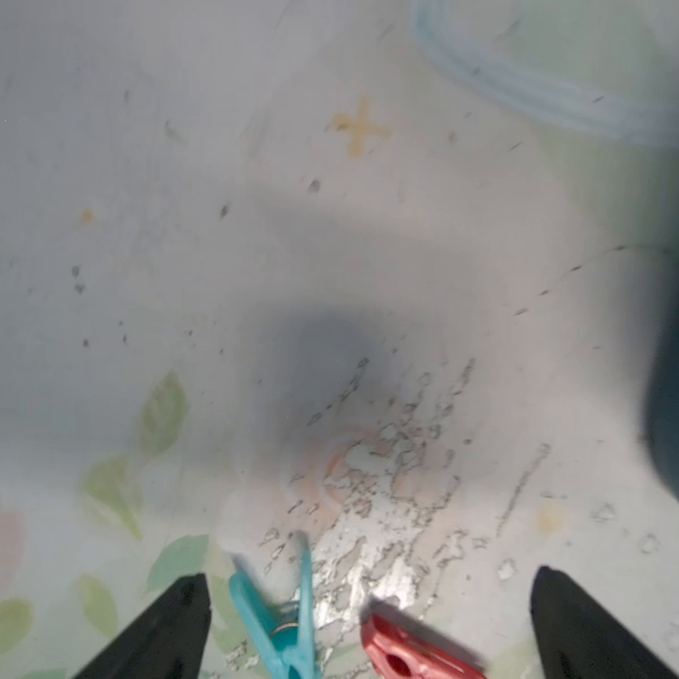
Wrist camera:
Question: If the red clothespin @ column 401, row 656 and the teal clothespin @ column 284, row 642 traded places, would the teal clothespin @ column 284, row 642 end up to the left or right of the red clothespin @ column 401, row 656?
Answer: right

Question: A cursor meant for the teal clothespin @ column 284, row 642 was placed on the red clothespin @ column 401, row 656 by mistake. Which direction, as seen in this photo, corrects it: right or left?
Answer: left

